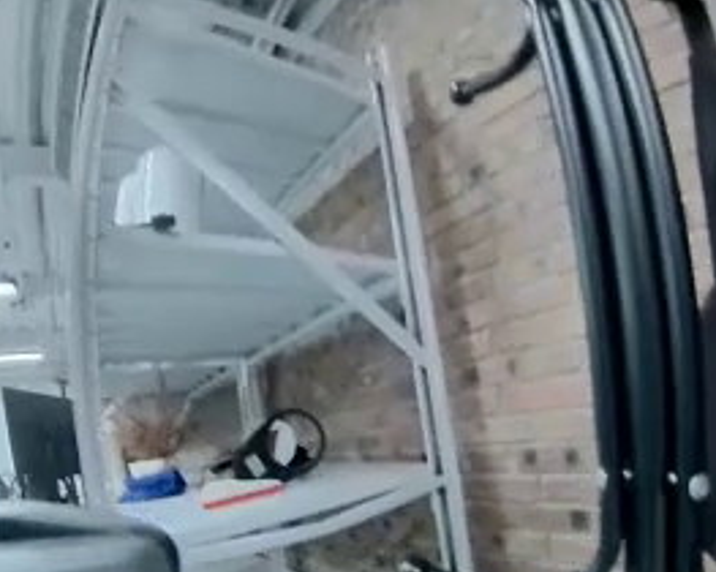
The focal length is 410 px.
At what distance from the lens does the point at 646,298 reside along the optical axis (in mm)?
160

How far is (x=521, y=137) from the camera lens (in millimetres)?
765

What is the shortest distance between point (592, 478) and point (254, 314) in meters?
0.836

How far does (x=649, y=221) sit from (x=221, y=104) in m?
0.957

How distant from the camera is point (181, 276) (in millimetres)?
724

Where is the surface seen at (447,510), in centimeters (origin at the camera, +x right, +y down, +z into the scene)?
(16.4, 41.6, 67.7)

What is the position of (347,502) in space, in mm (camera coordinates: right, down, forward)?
(-25, 354, 618)

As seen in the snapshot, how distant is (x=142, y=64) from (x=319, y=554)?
1.453 metres

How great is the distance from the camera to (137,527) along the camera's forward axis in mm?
127

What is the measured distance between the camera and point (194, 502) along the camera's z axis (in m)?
0.657

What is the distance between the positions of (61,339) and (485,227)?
526.8 cm

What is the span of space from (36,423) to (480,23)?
3.426 metres

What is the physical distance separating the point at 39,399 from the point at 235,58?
306.8 centimetres

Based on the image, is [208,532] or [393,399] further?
[393,399]

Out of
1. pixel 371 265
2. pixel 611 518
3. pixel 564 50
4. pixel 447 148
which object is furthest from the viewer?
pixel 447 148

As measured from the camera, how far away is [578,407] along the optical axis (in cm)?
61.1

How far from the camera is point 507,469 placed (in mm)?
703

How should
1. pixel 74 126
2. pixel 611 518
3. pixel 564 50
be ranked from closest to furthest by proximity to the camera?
pixel 611 518 → pixel 564 50 → pixel 74 126

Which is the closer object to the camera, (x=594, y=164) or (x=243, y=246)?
(x=594, y=164)

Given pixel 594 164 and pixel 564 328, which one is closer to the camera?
pixel 594 164

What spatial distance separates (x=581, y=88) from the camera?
0.632 ft

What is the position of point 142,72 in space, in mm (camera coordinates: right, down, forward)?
(-425, -436, 782)

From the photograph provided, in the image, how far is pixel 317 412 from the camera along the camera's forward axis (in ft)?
4.154
